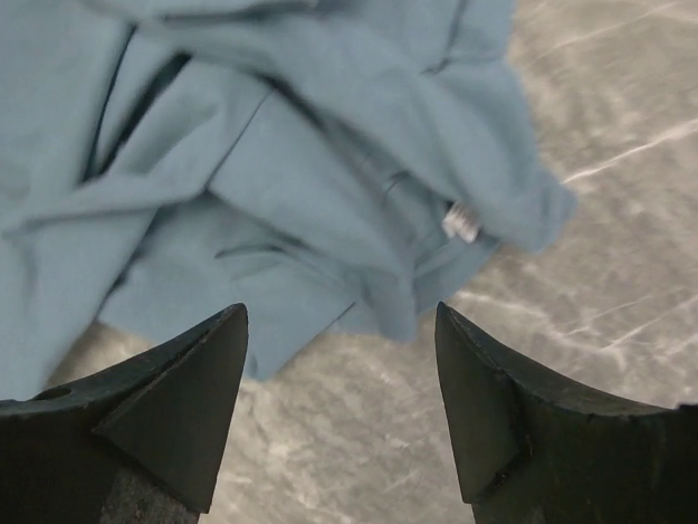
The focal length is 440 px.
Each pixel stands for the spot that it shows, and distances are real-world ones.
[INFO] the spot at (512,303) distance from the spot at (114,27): 272 millimetres
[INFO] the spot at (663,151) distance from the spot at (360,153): 193 millimetres
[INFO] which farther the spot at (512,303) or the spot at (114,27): the spot at (512,303)
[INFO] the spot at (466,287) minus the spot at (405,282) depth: 54 millimetres
